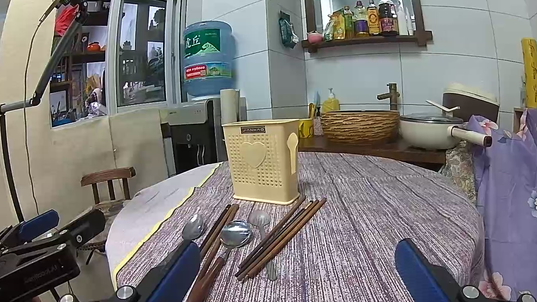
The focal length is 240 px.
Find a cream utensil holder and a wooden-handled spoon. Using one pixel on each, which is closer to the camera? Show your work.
Cream utensil holder: pixel (263, 161), depth ≈ 44.2 cm
Wooden-handled spoon: pixel (236, 234), depth ≈ 31.6 cm
Compare the depths: 31.6 < 44.2
Answer: wooden-handled spoon
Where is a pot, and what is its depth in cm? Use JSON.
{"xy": [429, 130], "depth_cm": 78.6}
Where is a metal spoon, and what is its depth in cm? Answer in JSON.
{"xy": [192, 227], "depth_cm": 34.9}
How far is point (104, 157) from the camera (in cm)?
83.1
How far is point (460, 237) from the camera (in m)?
0.277
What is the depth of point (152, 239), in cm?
32.2
